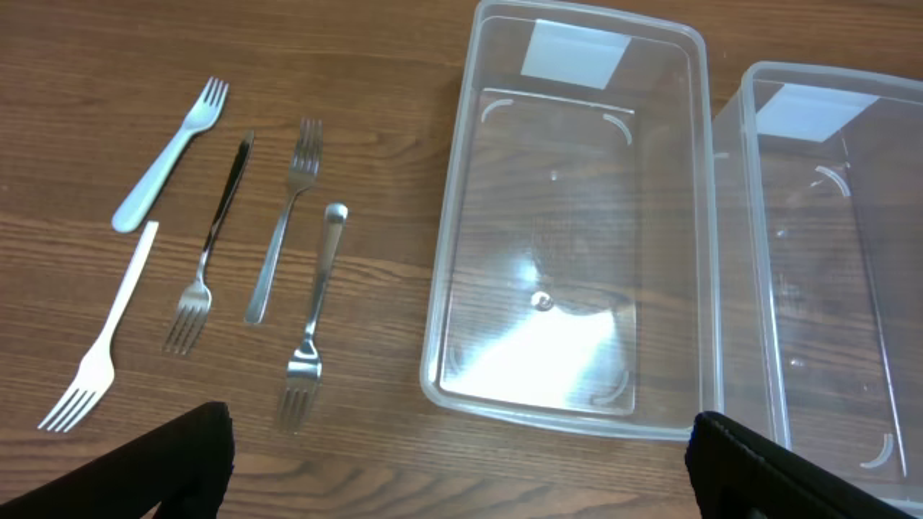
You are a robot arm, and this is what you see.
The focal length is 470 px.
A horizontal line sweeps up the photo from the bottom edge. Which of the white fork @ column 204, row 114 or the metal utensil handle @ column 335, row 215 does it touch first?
the metal utensil handle
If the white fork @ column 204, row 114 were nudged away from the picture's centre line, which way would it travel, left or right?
left
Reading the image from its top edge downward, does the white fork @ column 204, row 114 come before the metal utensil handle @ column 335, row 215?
yes
